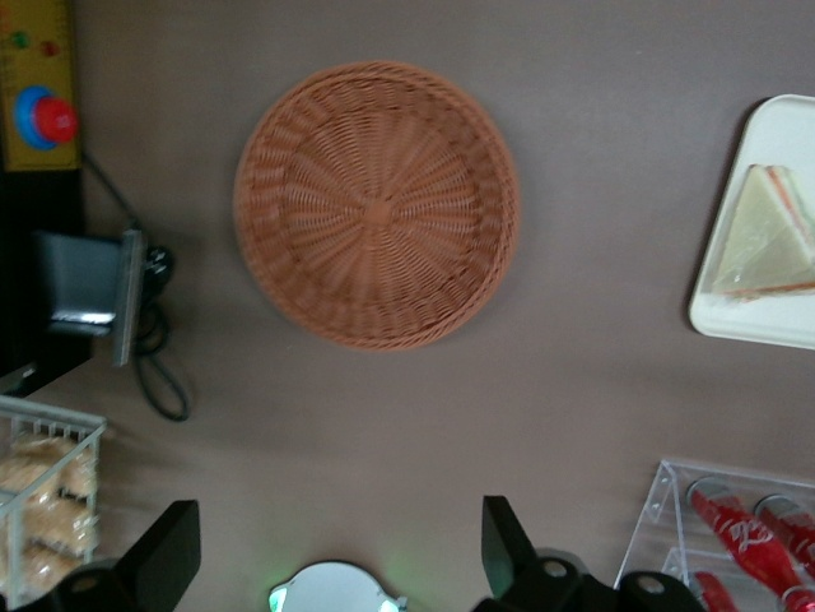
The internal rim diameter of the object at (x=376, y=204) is 27.4 centimetres.
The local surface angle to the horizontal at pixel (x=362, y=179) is 1°.
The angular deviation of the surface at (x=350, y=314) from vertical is 48°.
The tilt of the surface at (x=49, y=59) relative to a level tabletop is 86°.
